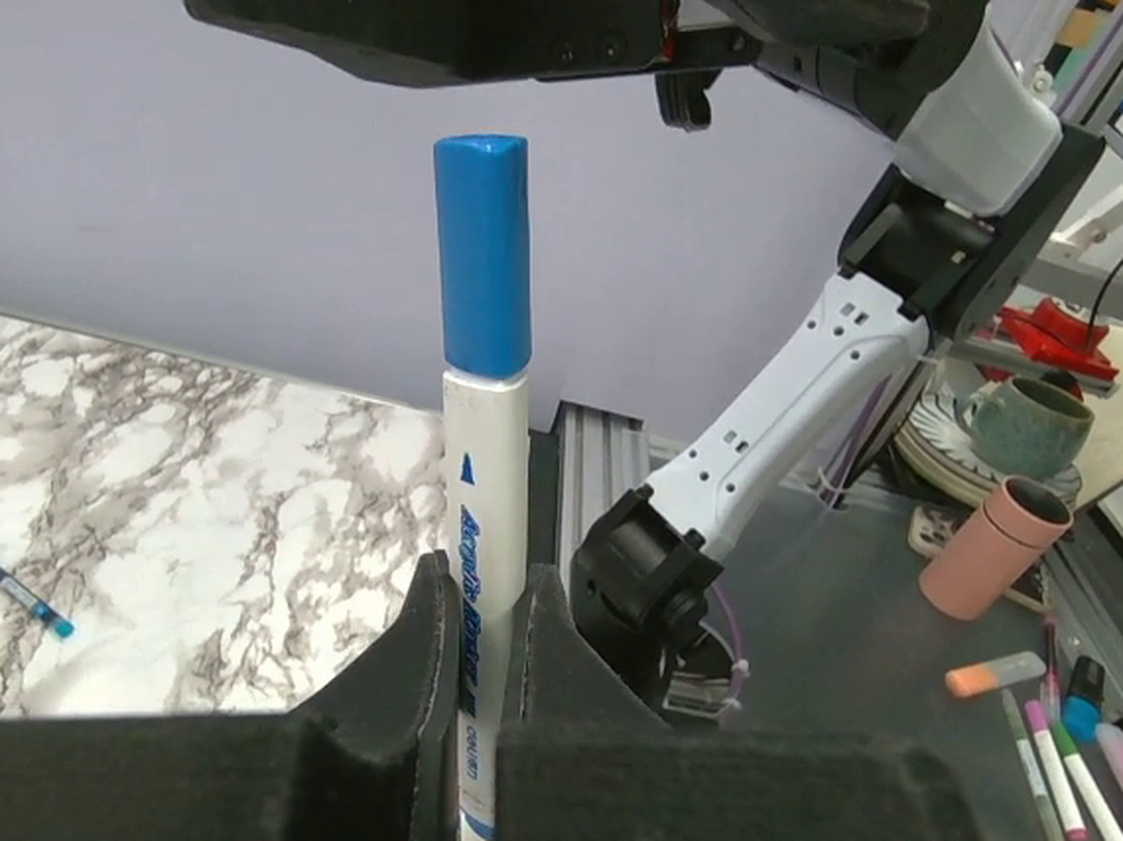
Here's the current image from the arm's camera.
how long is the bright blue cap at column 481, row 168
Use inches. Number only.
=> 1.2
